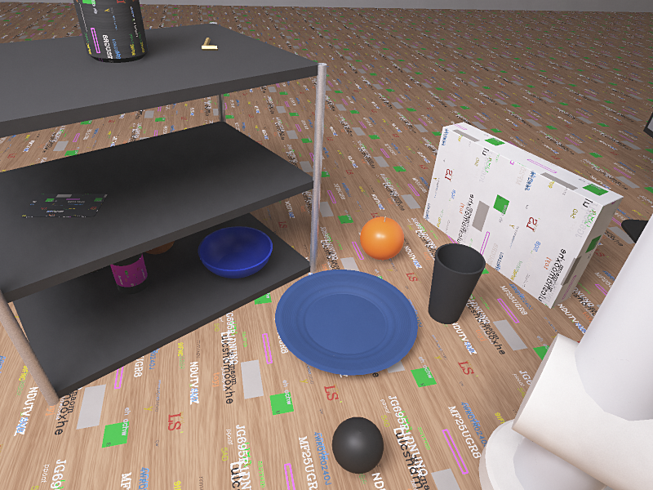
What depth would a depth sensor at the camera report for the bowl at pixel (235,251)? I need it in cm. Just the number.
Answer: 75
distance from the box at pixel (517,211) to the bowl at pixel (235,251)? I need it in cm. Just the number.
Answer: 47
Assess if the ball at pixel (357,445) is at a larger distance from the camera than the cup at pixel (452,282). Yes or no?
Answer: No
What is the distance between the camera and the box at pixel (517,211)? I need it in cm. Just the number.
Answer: 70
